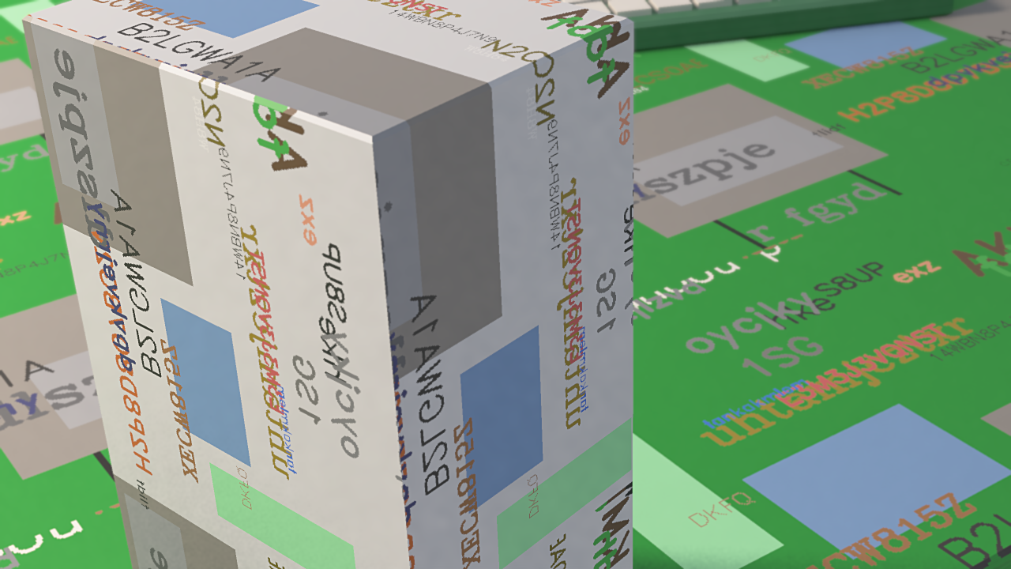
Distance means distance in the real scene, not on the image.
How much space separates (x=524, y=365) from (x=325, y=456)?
39mm

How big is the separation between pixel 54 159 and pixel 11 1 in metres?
0.534

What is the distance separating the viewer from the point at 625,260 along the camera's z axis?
0.968 ft

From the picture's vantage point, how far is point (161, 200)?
0.279m

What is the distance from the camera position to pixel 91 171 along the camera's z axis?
11.50 inches

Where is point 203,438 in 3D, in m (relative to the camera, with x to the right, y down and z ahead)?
(-0.059, 0.030, 0.305)

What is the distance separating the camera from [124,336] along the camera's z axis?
1.016 feet

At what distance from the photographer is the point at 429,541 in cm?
27.5

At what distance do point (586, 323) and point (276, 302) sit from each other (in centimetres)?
6.0

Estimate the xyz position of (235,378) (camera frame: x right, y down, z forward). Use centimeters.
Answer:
(-5.0, 1.7, 28.7)

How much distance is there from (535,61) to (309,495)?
0.091 meters

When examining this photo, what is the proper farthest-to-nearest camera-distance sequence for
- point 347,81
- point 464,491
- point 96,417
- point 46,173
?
1. point 46,173
2. point 96,417
3. point 464,491
4. point 347,81

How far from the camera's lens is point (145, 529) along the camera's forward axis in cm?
33.9

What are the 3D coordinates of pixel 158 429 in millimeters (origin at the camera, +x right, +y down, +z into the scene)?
(-71, 30, 316)

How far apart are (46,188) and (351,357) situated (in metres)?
0.375

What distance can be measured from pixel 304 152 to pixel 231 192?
0.080ft

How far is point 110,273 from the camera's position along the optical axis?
0.994 ft

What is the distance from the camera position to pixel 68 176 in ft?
0.981

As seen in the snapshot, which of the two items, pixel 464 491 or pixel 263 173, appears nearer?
pixel 263 173

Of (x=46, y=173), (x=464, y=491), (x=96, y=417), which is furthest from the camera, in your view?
(x=46, y=173)

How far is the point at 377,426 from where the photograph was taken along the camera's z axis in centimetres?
26.1
